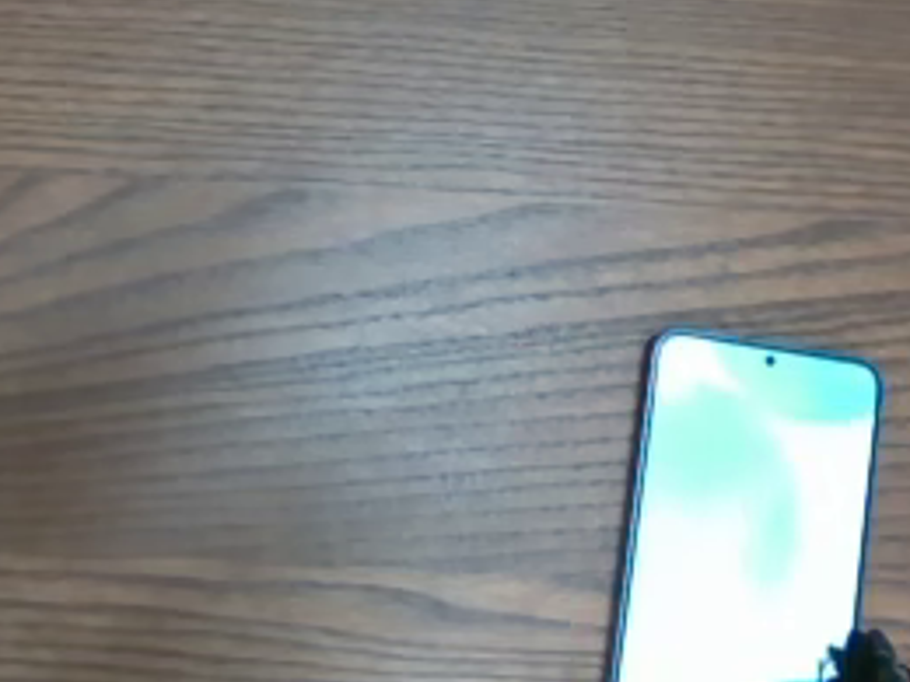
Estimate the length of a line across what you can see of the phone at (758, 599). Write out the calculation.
True size ≈ 7.5 cm
Opposite edges: (624, 583), (856, 612)
Size in pixels = √((856 − 624)² + (612 − 583)²) = 234 px
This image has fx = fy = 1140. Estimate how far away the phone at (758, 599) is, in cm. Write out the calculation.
Depth = focal length × true size ÷ size in pixels = 1140 × 7.5 ÷ 234 = 36.5 cm
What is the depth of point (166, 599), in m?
0.35
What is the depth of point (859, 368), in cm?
36.2
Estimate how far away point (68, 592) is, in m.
0.35
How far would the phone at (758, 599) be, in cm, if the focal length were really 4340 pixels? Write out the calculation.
Depth = focal length × true size ÷ size in pixels = 4340 × 7.5 ÷ 234 = 139.1 cm
